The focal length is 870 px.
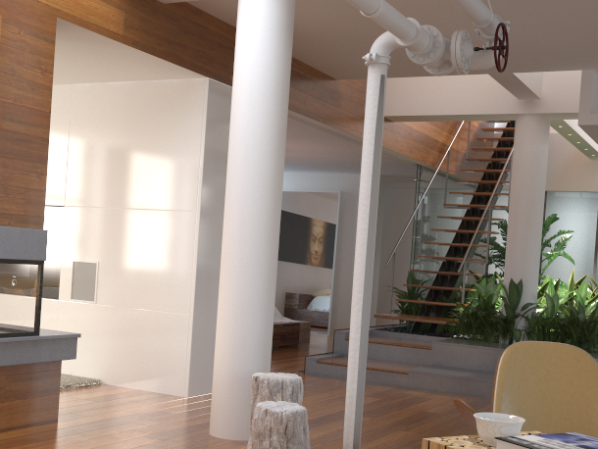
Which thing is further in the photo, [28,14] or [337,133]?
[337,133]

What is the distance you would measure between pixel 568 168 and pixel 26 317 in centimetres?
937

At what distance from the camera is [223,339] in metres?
4.86

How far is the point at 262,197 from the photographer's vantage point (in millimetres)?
4856

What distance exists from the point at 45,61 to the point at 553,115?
17.1ft

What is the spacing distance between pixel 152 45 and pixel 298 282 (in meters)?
7.57

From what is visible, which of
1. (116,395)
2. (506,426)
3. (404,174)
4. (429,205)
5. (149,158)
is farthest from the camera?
(404,174)

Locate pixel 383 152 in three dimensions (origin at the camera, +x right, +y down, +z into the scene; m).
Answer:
(0.93, -0.79, 9.63)

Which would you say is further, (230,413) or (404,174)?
(404,174)

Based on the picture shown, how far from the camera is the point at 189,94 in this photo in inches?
247

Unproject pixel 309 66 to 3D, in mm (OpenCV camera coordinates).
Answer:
(88, -1354, 7563)

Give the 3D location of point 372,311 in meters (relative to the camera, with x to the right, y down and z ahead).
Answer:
(1.09, 1.29, 12.89)

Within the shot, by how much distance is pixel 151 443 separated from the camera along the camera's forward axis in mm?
4558

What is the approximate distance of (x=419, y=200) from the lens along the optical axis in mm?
10506

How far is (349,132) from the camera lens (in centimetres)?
836

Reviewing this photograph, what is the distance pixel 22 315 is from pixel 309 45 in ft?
10.8

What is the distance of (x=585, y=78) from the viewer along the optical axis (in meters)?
7.05

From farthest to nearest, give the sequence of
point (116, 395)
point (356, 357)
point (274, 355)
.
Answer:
point (274, 355), point (116, 395), point (356, 357)

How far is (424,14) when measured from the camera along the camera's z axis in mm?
5840

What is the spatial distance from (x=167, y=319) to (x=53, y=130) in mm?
1823

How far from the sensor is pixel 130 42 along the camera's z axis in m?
5.43

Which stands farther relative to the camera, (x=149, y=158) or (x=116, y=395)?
(x=149, y=158)

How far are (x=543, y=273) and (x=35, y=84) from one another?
9298 millimetres
